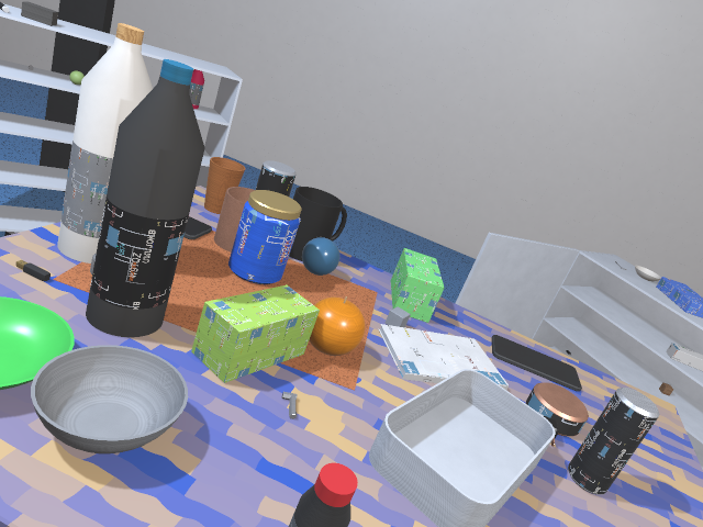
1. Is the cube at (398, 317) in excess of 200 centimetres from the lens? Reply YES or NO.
NO.
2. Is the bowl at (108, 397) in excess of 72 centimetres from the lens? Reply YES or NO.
NO.
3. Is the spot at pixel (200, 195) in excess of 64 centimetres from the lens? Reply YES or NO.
YES.
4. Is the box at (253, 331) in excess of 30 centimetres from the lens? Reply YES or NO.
YES.
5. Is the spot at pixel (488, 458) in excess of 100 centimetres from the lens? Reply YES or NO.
NO.
